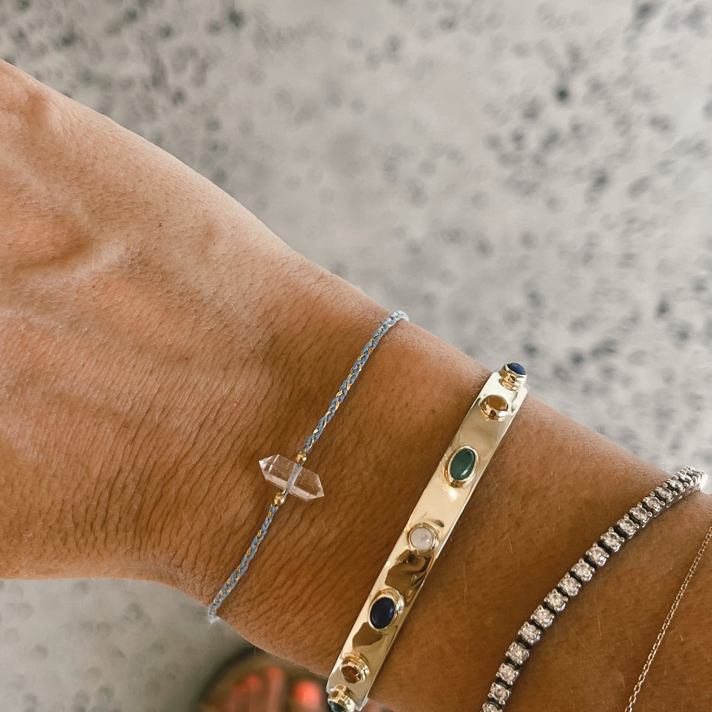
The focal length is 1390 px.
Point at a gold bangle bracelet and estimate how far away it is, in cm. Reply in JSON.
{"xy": [423, 538], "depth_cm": 20.7}
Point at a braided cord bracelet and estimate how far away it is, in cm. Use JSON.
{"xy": [295, 467], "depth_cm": 21.8}
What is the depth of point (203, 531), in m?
0.228
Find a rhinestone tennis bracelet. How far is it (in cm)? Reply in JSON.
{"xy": [562, 602], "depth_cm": 20.1}
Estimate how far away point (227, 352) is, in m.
0.229
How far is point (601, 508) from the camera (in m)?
0.210
